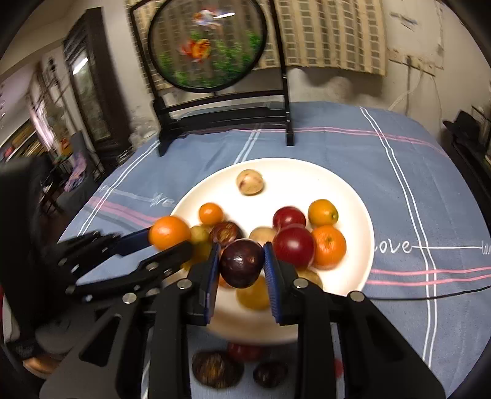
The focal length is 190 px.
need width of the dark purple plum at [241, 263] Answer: That'd be about 2.5 centimetres.
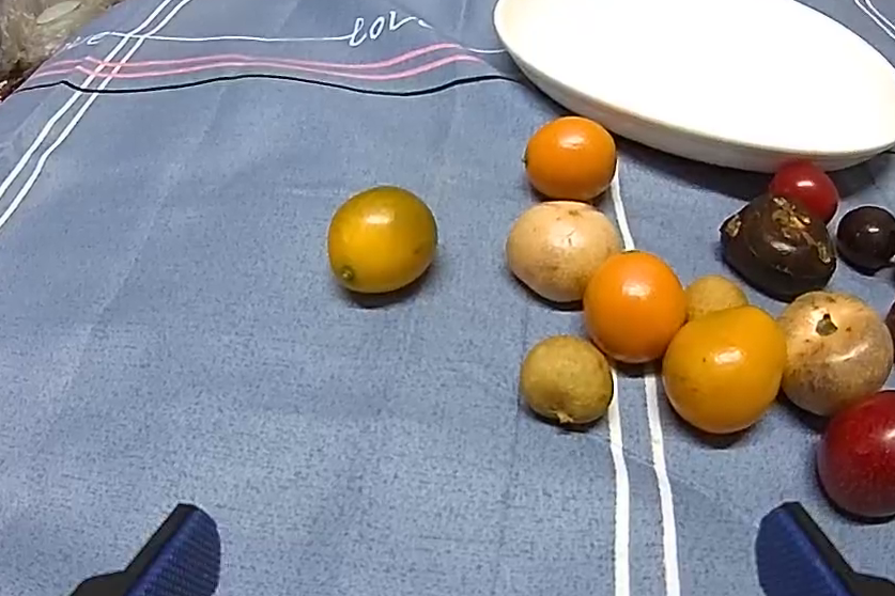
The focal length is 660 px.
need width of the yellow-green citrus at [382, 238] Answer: That'd be about 3.9 centimetres.
